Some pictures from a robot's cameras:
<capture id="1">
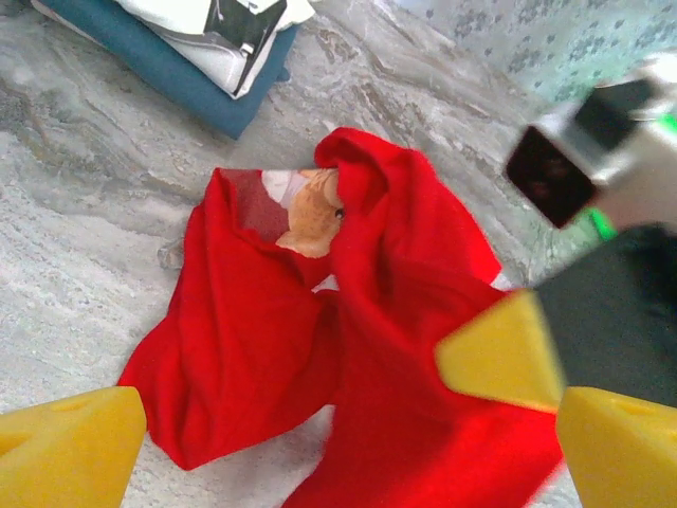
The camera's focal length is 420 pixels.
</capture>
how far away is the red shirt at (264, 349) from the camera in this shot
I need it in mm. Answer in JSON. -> {"result_mm": 287}
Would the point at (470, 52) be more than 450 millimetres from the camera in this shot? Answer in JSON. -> {"result": true}
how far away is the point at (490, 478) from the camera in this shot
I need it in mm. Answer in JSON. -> {"result_mm": 154}
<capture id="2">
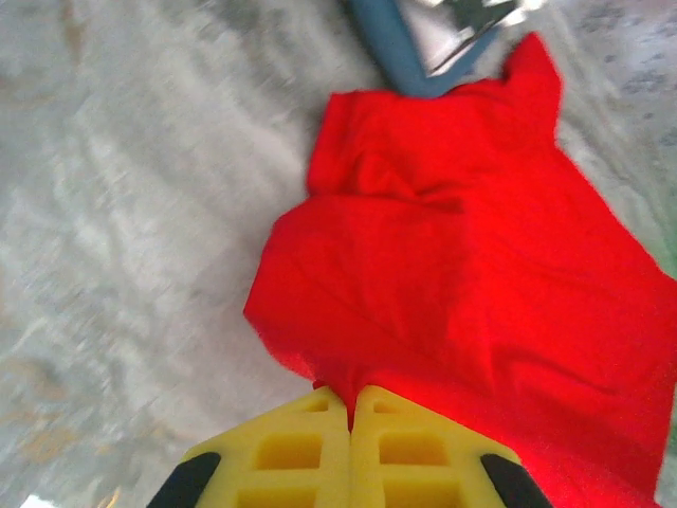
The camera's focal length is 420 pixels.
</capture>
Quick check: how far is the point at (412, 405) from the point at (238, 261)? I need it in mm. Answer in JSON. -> {"result_mm": 223}
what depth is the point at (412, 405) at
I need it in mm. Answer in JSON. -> {"result_mm": 80}
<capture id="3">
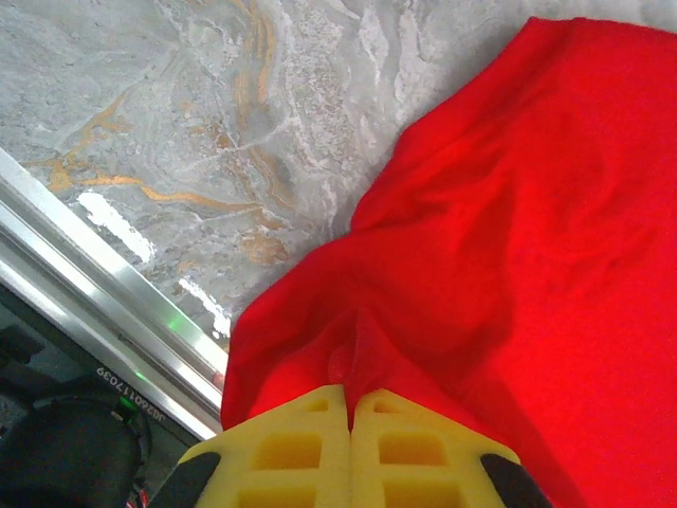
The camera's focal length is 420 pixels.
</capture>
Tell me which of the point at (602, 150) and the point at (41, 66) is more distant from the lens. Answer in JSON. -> {"result": "point at (602, 150)"}
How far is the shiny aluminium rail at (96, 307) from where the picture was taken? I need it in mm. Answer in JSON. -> {"result_mm": 210}
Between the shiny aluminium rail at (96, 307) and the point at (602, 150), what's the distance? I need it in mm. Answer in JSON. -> {"result_mm": 266}
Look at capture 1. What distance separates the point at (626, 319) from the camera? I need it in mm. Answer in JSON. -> {"result_mm": 122}
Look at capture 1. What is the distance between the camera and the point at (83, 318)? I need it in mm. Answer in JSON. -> {"result_mm": 266}
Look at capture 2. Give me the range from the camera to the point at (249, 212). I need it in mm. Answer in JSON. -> {"result_mm": 292}
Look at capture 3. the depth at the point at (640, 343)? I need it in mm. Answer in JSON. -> {"result_mm": 237}
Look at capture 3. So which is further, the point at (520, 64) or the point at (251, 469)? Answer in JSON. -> {"result": "point at (520, 64)"}
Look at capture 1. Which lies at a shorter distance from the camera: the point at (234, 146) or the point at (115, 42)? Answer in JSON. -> {"result": "point at (115, 42)"}
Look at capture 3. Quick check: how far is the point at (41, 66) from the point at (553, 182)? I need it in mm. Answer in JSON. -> {"result_mm": 238}
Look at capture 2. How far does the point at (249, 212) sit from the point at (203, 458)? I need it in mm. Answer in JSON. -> {"result_mm": 242}
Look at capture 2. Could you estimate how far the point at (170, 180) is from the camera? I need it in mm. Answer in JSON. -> {"result_mm": 267}
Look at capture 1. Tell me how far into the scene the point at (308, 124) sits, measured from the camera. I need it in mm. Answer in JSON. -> {"result_mm": 417}
